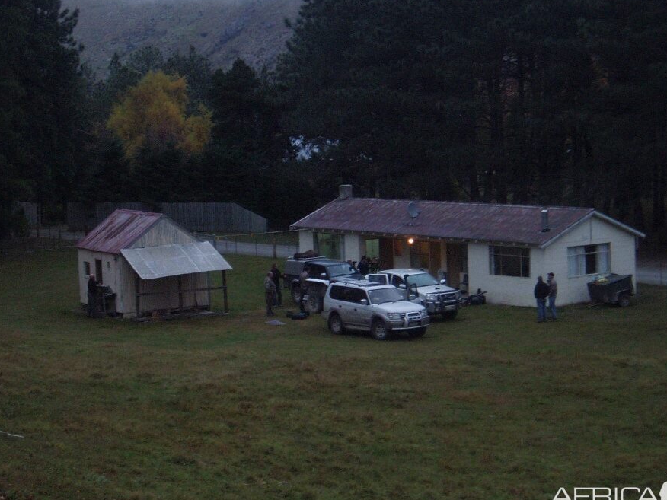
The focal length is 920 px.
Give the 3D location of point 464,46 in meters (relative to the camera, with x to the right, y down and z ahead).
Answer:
(8.09, -12.57, 56.45)

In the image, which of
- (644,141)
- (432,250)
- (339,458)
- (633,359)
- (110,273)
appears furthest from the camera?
(644,141)

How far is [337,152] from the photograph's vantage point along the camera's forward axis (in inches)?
2568

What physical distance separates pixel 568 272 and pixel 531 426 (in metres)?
17.6

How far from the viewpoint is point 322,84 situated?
66757 mm

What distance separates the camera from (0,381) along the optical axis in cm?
1873

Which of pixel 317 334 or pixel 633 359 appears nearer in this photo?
pixel 633 359

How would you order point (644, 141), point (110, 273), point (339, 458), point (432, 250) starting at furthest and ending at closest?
point (644, 141)
point (432, 250)
point (110, 273)
point (339, 458)

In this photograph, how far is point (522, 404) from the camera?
18783mm

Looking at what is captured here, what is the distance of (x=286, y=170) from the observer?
7180 cm

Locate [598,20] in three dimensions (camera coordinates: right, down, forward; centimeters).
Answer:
(1424, -1230, 4918)

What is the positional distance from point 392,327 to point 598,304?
9860mm

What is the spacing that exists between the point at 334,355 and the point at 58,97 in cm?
4833

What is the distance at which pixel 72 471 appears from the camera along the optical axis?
13206 mm

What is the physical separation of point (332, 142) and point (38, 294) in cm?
3475

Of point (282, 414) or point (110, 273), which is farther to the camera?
point (110, 273)

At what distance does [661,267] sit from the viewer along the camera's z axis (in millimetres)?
39231

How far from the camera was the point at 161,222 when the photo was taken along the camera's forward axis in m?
34.0

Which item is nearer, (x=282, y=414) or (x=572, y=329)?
(x=282, y=414)

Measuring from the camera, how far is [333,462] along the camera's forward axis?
1505 cm

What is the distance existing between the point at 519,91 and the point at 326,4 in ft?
54.7

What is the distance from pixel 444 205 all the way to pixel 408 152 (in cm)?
2192

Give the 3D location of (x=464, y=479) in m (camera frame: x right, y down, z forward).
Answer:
(2.04, 3.60, 14.29)
